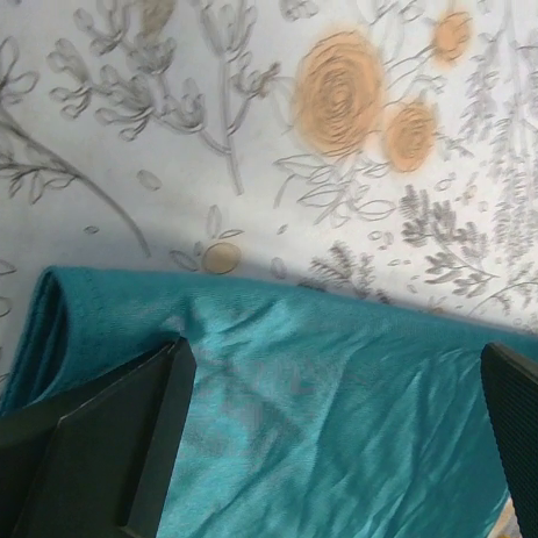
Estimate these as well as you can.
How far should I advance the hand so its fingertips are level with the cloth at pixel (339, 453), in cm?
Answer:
1.7 cm.
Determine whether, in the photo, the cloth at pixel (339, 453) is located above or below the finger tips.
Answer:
Below.
